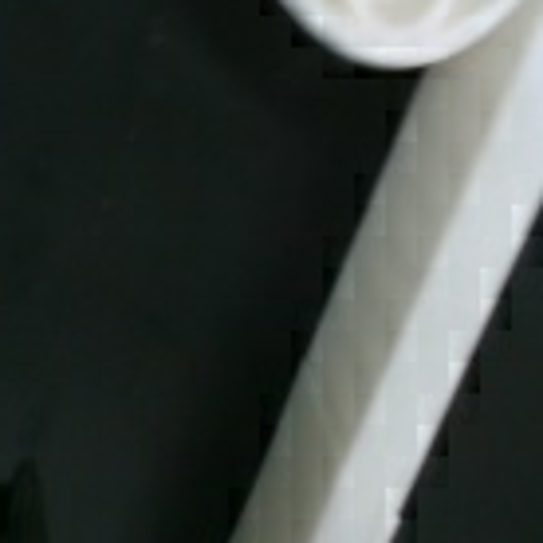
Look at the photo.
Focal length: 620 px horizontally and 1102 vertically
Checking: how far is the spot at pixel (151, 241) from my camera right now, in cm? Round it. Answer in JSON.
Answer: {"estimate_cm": 16}
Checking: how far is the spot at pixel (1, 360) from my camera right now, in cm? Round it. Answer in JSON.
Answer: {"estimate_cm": 16}
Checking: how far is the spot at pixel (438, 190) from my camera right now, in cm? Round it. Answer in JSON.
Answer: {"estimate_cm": 16}
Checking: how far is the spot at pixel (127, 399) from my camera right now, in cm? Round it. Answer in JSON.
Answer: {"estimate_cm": 17}
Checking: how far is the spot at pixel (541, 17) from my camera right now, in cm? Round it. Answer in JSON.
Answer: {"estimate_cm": 14}
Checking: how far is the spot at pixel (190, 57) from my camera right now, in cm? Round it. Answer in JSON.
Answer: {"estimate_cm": 15}
